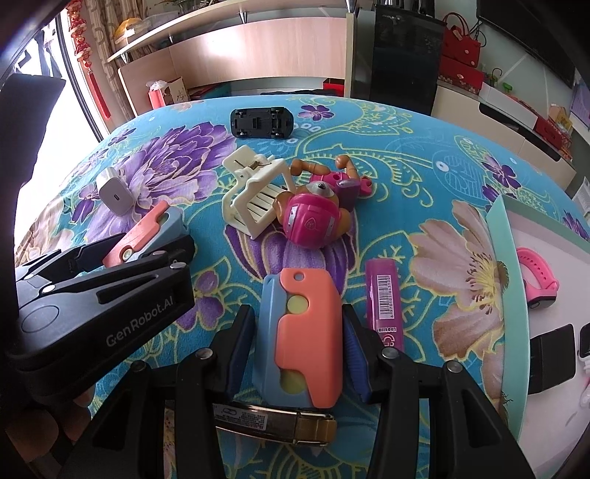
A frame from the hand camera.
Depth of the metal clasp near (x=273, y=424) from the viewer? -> 0.075 m.
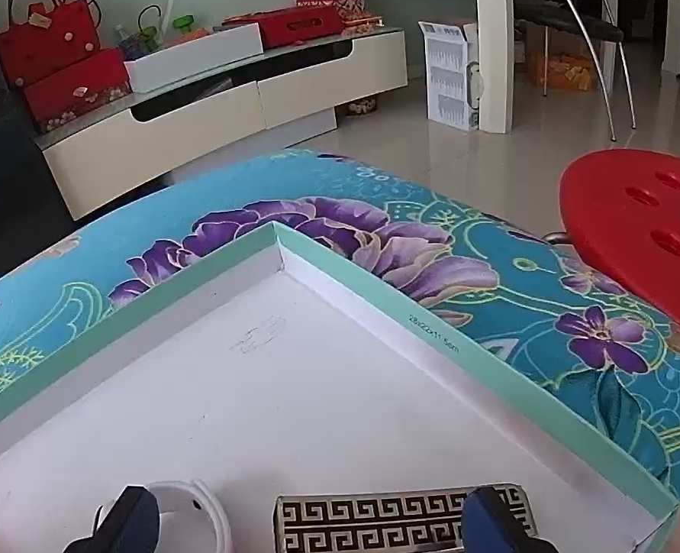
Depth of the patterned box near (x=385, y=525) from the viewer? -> 0.115 m.
